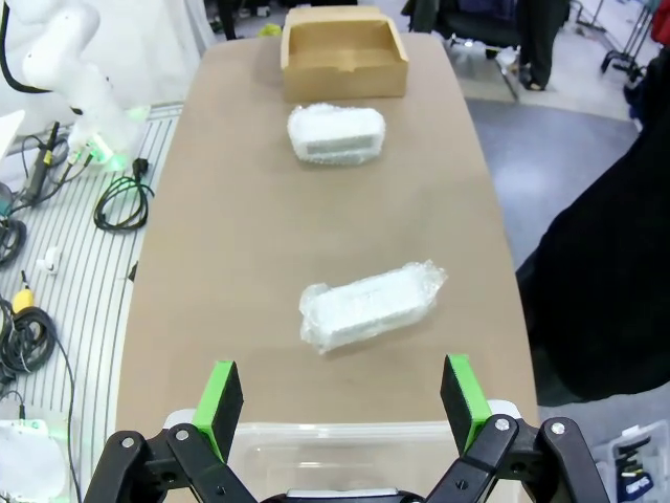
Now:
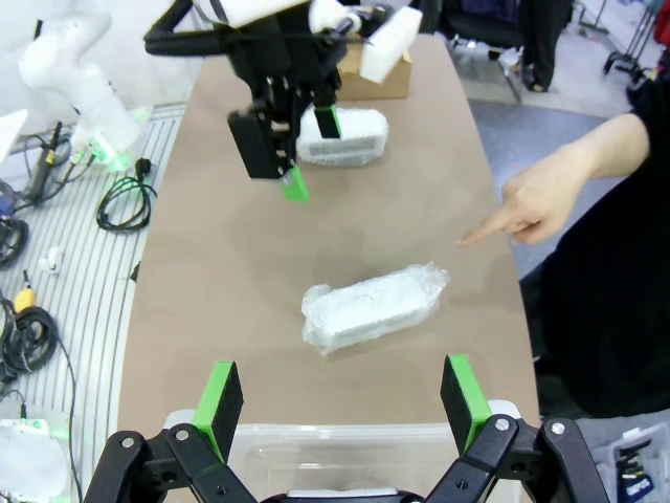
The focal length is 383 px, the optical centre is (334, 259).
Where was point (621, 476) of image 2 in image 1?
[620, 474]
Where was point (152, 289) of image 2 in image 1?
[150, 288]
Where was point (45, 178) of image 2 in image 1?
[42, 179]
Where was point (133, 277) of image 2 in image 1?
[131, 276]
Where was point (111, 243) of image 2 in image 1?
[109, 243]
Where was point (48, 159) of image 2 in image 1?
[45, 160]
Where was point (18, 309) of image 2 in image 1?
[16, 310]
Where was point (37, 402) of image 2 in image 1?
[35, 403]
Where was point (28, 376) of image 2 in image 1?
[27, 377]
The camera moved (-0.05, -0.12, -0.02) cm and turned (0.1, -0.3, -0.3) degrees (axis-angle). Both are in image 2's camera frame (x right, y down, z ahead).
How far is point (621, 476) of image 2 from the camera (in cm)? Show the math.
Match in image 1: (620, 474)
Lens distortion: too large to triangulate
Depth by eye ~ 102.7 cm
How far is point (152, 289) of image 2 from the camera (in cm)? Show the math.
Match in image 1: (150, 288)
Lens distortion: too large to triangulate
Depth by eye ~ 55.0 cm
